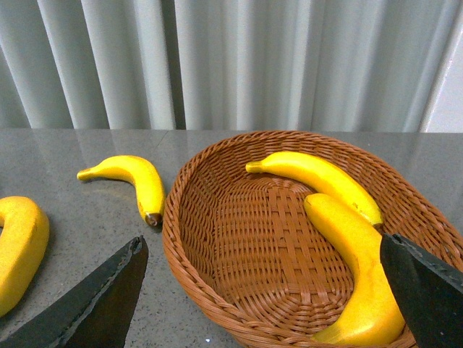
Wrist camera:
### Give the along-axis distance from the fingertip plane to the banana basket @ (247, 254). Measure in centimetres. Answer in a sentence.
The forward distance from the fingertips along the tool axis to the banana basket is 14.1cm.

